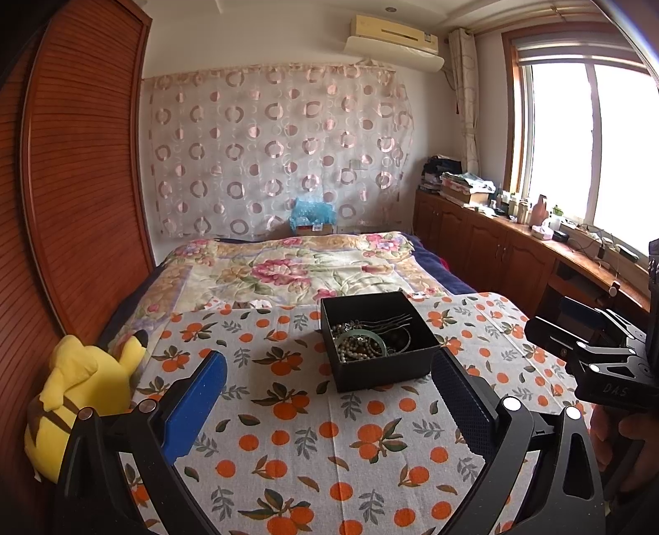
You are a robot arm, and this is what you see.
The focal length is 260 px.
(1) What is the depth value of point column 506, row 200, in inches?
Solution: Around 61 in
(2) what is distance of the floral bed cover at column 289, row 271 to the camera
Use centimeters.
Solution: Around 117 cm
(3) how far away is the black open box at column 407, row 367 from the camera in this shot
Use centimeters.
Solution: Around 28 cm
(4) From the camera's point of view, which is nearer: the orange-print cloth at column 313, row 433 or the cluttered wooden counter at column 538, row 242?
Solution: The orange-print cloth
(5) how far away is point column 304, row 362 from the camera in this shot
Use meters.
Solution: Around 0.32 m
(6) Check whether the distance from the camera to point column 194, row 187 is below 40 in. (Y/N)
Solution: N
